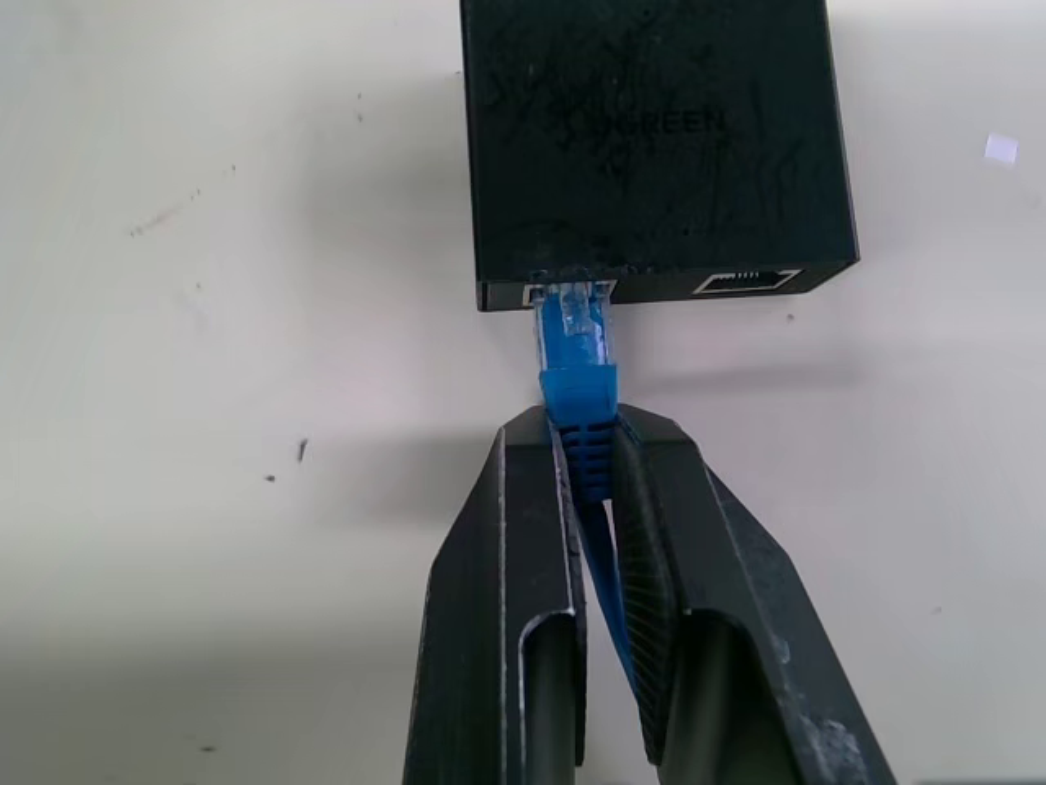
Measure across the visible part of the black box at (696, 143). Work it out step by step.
Real span ≈ 5.1 cm
Opposite edges: (471, 156), (840, 135)
Span in the image = √((840 − 471)² + (156 − 135)²) = 370 px
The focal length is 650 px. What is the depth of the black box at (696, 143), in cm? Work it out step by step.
Depth = focal length × real span / span in the image = 650 × 5.1 / 370 = 9.0 cm
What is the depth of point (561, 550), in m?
0.066
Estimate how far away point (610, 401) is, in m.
0.090
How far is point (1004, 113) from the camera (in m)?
0.115
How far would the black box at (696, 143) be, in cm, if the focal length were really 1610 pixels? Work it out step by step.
Depth = focal length × real span / span in the image = 1610 × 5.1 / 370 = 22.2 cm
